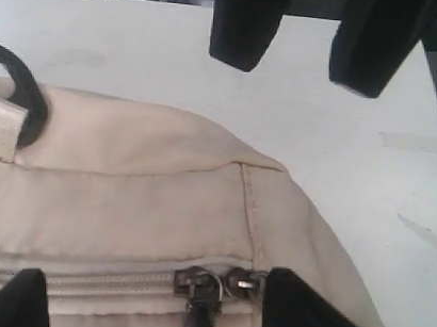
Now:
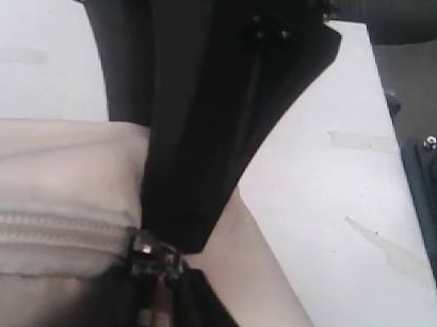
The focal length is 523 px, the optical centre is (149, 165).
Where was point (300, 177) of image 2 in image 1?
[352, 175]
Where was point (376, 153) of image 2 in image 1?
[429, 154]
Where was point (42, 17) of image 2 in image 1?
[99, 21]
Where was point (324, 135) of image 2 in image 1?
[376, 136]
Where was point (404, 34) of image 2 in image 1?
out of view
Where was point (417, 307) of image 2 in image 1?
out of view
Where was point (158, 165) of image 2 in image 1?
moved
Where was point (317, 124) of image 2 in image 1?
[368, 124]
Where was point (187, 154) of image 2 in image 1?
moved
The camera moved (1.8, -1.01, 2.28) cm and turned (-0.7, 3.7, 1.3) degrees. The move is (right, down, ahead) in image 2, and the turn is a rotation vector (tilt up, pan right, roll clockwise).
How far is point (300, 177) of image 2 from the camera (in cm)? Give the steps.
Match in image 1: (352, 175)
Lens distortion: small
Without the rotation = (352, 175) rotated by (0.7, -3.7, -1.3) degrees = (314, 164)
Shift in x = 314 - 300 = 14 px
Pixels from centre = 314 - 149 = 165 px
Depth = (focal length * move right - pixels from centre * move ahead) / shift = (523 * 1.8 - 165 * 2.28) / 14 = (941.4 - 376.2) / 14 = 565.2 / 14 = 40.4 cm
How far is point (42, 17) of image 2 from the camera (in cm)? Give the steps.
Match in image 1: (99, 21)
Lens distortion: small
Without the rotation = (99, 21) rotated by (0.7, -3.7, -1.3) degrees = (61, 14)
Shift in x = 61 - 42 = 19 px
Pixels from centre = 61 - 149 = -88 px
Depth = (focal length * move right - pixels from centre * move ahead) / shift = (523 * 1.8 - (-88) * 2.28) / 19 = (941.4 - (-200.64)) / 19 = 1142.04 / 19 = 60.1 cm
